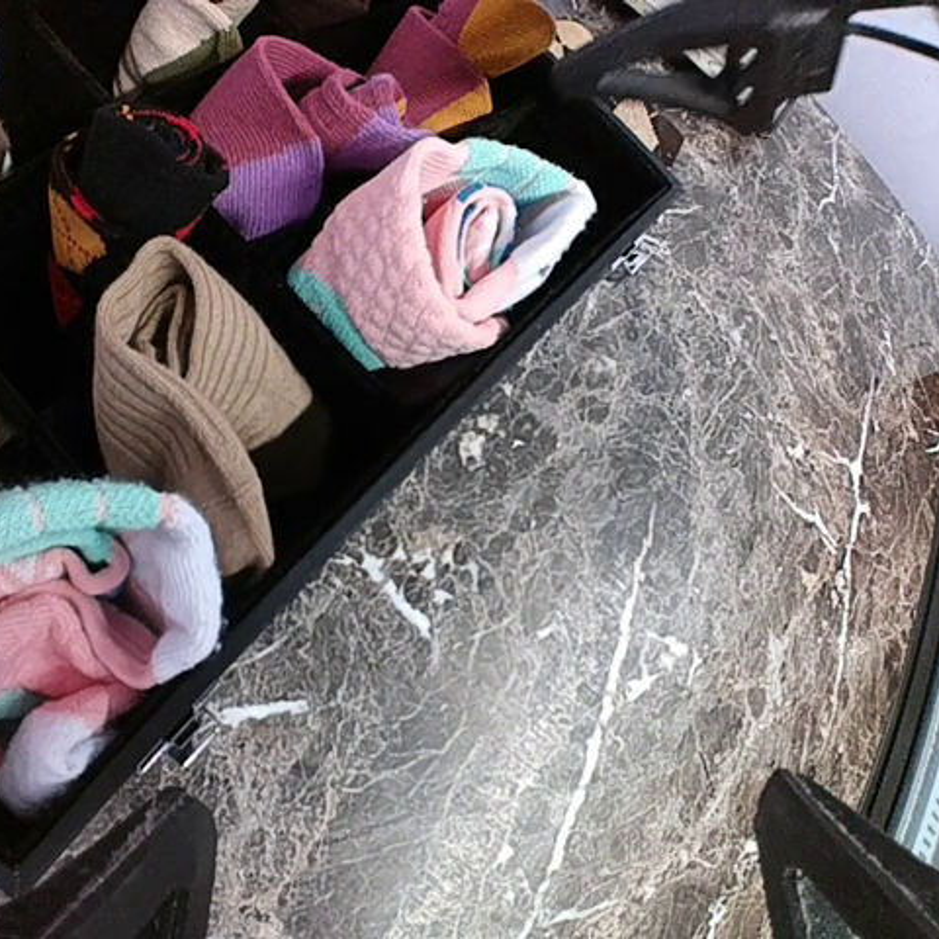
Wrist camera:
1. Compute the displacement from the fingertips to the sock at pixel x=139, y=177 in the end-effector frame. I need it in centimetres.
left: 8.9 centimeters, then up: 9.7 centimeters, then forward: 10.2 centimeters
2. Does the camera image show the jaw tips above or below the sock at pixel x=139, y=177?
below
